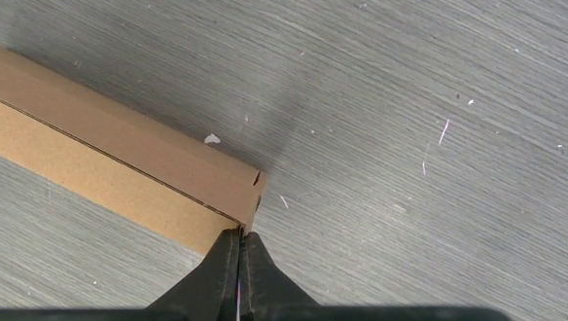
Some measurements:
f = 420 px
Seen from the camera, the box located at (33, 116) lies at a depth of 15 cm.
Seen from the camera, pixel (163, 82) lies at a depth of 28 cm.
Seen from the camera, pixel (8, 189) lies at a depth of 29 cm.
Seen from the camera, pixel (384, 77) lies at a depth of 29 cm.
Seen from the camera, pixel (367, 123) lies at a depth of 29 cm.
